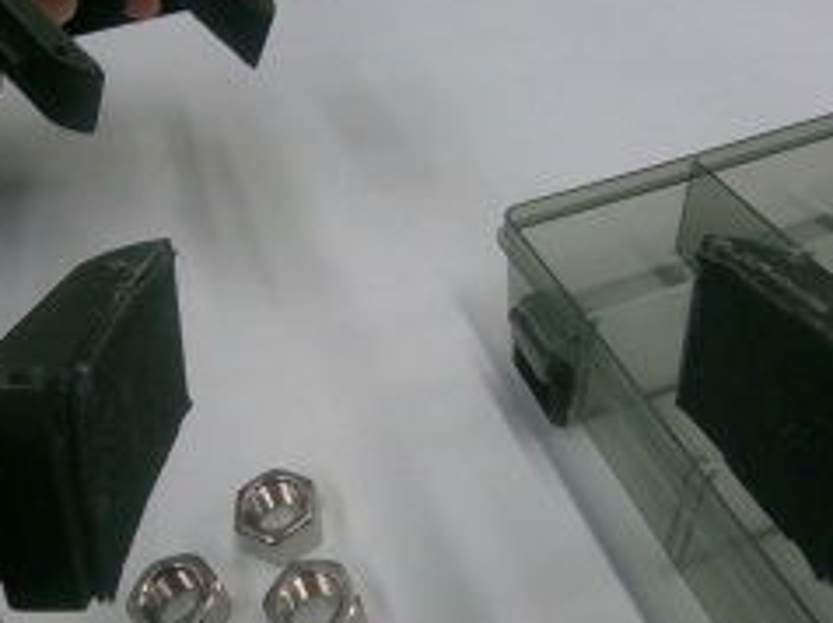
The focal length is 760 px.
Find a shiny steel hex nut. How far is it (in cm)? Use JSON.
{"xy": [281, 533], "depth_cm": 18.9}
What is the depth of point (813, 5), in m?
0.388
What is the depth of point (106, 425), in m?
0.077
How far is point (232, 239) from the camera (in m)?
0.296
